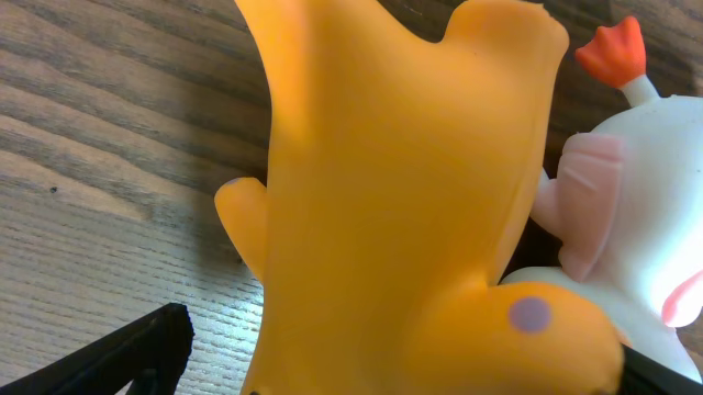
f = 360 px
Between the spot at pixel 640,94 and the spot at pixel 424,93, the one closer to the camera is the spot at pixel 424,93.
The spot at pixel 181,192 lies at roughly 12.1 cm from the camera.
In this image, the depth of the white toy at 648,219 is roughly 8.8 cm.
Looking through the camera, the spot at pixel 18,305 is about 12.6 cm away.
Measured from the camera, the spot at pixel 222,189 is 10.9 cm away.
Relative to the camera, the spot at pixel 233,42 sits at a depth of 11.3 cm.
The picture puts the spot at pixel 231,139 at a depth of 11.9 cm.
